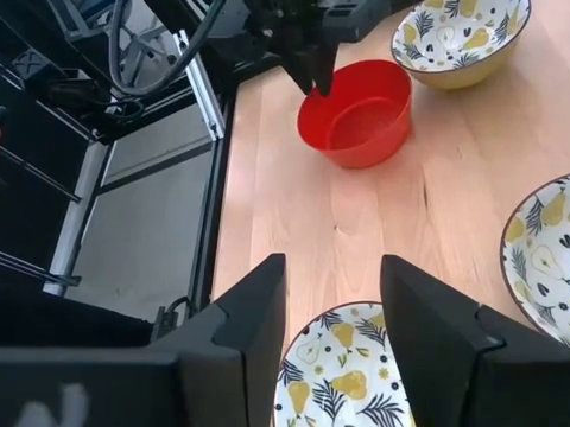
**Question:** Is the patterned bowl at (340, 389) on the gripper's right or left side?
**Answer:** right

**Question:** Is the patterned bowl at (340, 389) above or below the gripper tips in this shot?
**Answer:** In the shot, the patterned bowl at (340, 389) is below the gripper tips.

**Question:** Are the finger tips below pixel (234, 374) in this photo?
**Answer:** No.

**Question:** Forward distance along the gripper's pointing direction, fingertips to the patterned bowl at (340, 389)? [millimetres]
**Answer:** The patterned bowl at (340, 389): 126 mm.

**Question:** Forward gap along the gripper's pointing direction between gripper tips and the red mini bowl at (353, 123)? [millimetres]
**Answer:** Something like 361 mm.

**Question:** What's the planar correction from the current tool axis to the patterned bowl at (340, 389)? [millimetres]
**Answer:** Shift 20 mm right and 166 mm down.

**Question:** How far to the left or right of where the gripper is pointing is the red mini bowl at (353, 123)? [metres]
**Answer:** About 0.05 m right.

